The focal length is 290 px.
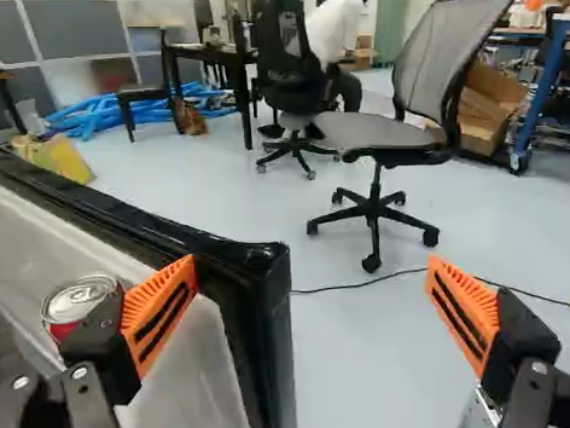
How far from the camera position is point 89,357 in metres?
0.11

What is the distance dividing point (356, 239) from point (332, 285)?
1.081ft

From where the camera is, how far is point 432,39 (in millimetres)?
1124

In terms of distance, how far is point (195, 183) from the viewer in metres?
2.04

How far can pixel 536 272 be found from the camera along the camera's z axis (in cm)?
117.9

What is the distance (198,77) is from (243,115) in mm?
2120

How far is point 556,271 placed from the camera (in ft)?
3.86

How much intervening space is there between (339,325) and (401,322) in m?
0.23

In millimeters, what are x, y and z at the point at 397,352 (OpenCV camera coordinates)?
(375, 457, 948)

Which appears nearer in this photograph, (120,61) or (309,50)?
(309,50)

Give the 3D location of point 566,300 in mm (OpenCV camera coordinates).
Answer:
(1120, 346, 1053)

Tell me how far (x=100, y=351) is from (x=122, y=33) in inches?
162.11

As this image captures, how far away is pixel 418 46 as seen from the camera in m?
1.20

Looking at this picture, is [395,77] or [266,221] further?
[266,221]

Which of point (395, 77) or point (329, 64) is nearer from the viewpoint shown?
point (395, 77)

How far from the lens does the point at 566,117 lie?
1.68m

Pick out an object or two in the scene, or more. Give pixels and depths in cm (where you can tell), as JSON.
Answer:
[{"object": "yellow bag", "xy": [52, 156], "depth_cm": 190.8}, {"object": "red can", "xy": [80, 296]}]

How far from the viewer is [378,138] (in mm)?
1079
